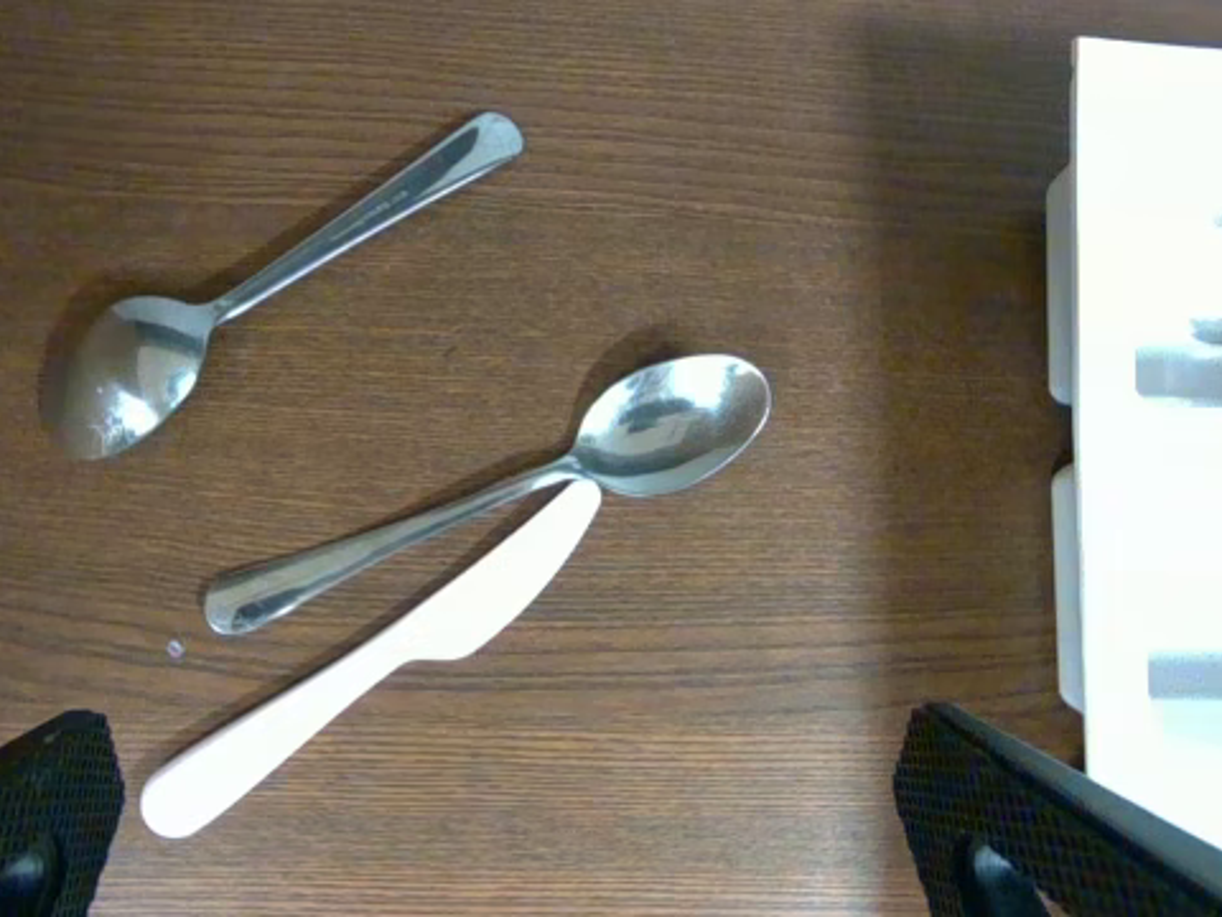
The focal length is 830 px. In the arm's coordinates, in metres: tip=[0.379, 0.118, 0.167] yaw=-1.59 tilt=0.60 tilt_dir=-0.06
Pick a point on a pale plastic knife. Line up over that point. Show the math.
Pale plastic knife: pixel (446, 627)
Where the gripper would land: (494, 639)
Offset right in the image ≈ -0.015 m
Offset up in the image ≈ 0.004 m
Image right, in the arm's axes = (cos(yaw), sin(yaw)) = (cos(-1.59), sin(-1.59)) = (-0.019, -1.000)
Image up, in the arm's axes = (-sin(yaw), cos(yaw)) = (1.000, -0.019)
Move = offset right · image right + offset up · image up = -0.015 · (-0.019, -1.000) + 0.004 · (1.000, -0.019) = (0.004, 0.015) m
New position = tip + move = (0.379, 0.118) + (0.004, 0.015) = (0.383, 0.133) m
Distance to move = √(0.004² + 0.015²) = 0.016 m
Lined up to begin with (within 0.02 m)? 0.016 < 0.02, so yes
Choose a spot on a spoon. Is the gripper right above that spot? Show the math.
Spoon: pixel (673, 421)
Where the gripper would land: (494, 639)
Offset right in the image ≈ 0.060 m
Offset up in the image ≈ 0.072 m
Image right, in the arm's axes = (cos(yaw), sin(yaw)) = (cos(-1.59), sin(-1.59)) = (-0.019, -1.000)
Image up, in the arm's axes = (-sin(yaw), cos(yaw)) = (1.000, -0.019)
Move = offset right · image right + offset up · image up = 0.060 · (-0.019, -1.000) + 0.072 · (1.000, -0.019) = (0.071, -0.061) m
New position = tip + move = (0.379, 0.118) + (0.071, -0.061) = (0.450, 0.057) m
Distance to move = √(0.071² + (-0.061)²) = 0.094 m
Lined up (within 0.02 m)? 0.094 ≥ 0.02, so no
